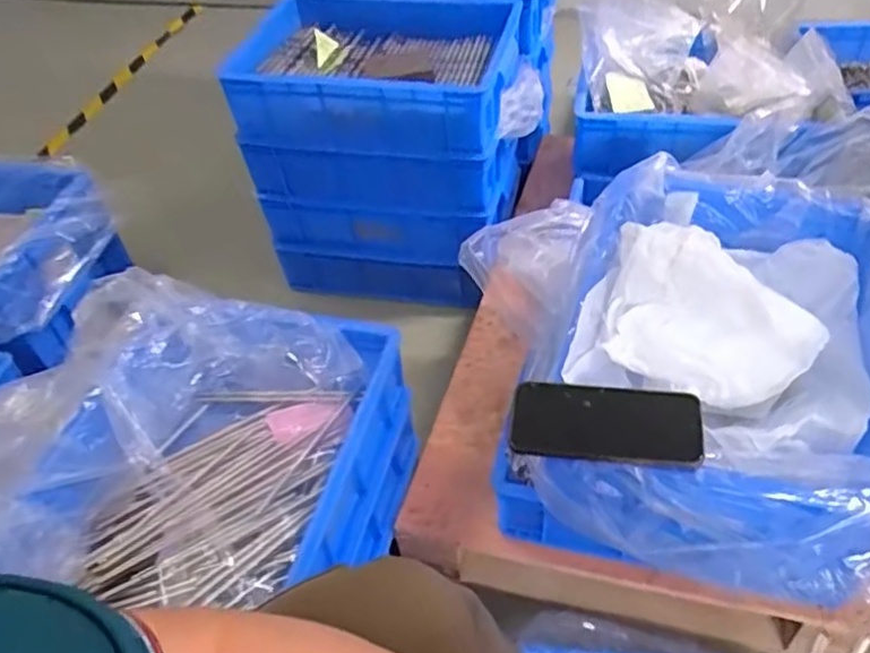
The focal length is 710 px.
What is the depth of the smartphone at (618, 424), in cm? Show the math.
Opposite edges: (510, 417), (703, 432)
Actual size parallel to the image plane ≈ 16.6 cm
Size in pixels = sqrt((703 - 510)^2 + (432 - 417)^2) = 194 px
Distance = focal length * actual size / size in pixels = 710 * 16.6 / 194 = 60.8 cm
